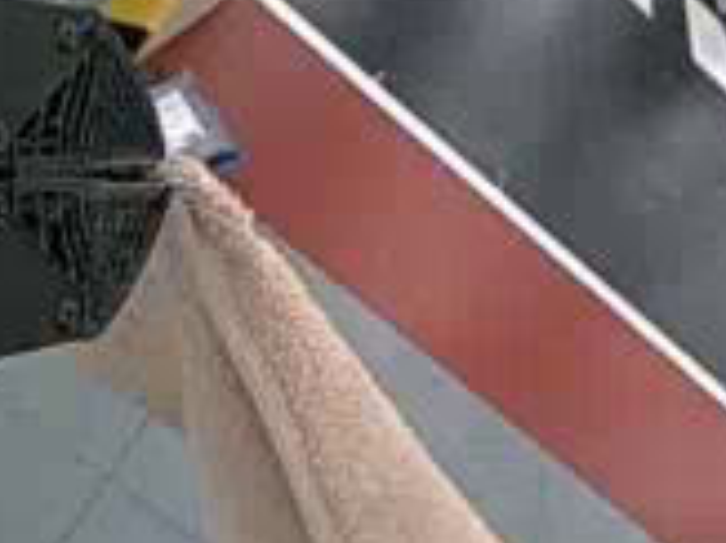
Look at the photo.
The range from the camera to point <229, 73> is 8ft.
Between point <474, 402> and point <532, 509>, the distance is 1ft.
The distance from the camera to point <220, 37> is 9ft.
